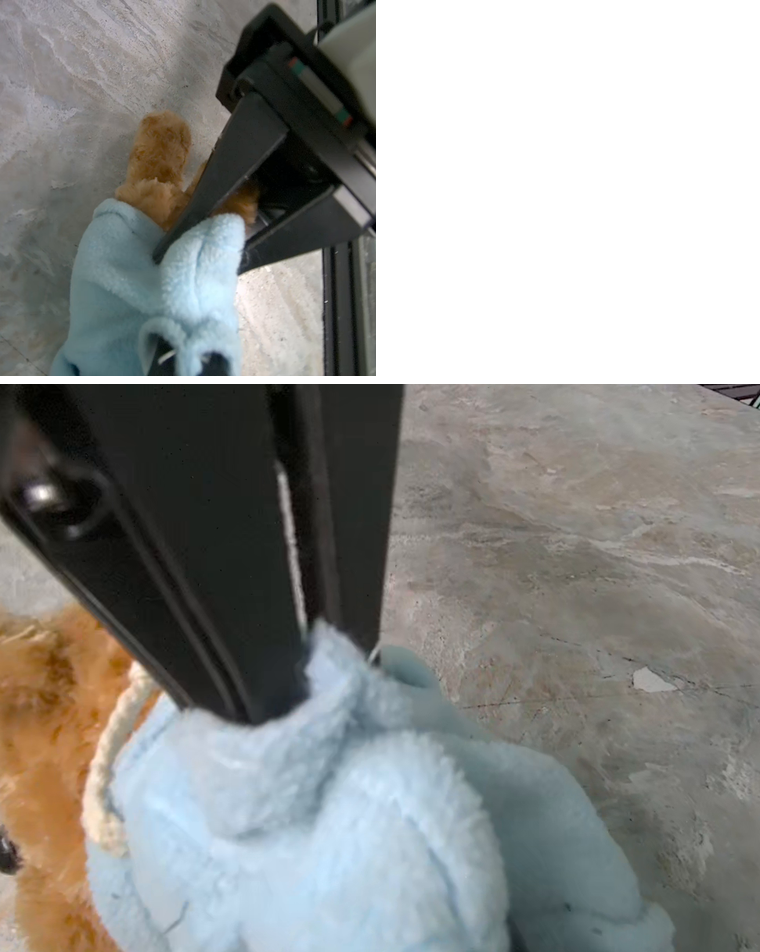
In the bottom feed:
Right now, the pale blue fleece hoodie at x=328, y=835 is 36 mm from the gripper tips.
